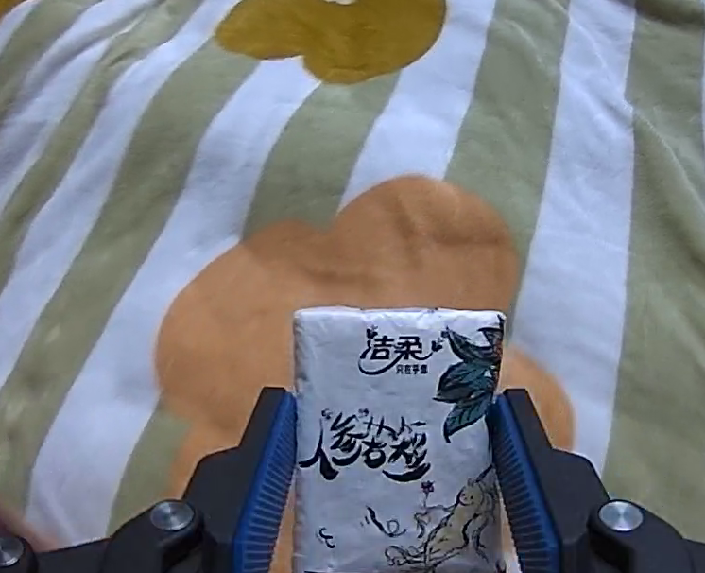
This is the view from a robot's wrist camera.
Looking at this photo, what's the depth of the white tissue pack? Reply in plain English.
It's roughly 11.4 centimetres from the lens.
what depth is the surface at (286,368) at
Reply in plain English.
About 34.4 centimetres.
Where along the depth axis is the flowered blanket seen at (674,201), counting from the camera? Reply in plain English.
About 35.4 centimetres.
